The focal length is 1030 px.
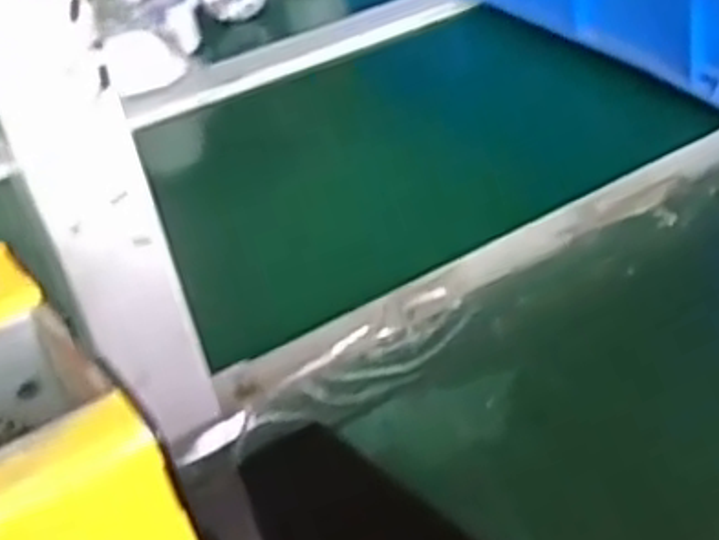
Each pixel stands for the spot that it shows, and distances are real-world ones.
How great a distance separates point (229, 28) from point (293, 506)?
0.527 meters

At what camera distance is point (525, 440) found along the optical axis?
0.463 m

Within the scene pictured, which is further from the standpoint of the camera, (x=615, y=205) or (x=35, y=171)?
(x=615, y=205)

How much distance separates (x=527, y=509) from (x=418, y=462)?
0.055m

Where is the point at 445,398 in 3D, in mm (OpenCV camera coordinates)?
(42, 61, 491)

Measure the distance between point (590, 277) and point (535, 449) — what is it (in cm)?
11.8

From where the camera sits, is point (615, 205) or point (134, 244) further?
point (615, 205)

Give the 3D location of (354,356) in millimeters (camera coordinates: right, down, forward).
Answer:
(-1, 42, 509)

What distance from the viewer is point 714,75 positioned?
0.644m

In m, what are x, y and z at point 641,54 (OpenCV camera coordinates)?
(0.198, -0.152, 0.707)

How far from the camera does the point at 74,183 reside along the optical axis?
408 mm

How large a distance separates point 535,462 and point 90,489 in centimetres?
21.9

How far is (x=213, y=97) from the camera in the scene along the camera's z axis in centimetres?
82.4

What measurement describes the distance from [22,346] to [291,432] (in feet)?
0.489

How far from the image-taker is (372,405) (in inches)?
19.43

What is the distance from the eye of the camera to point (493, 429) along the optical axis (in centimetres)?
47.2

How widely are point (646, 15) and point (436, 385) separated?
334 mm

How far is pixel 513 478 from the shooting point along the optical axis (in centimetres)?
44.3

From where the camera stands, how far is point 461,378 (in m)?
0.499

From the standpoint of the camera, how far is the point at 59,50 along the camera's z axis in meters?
0.382
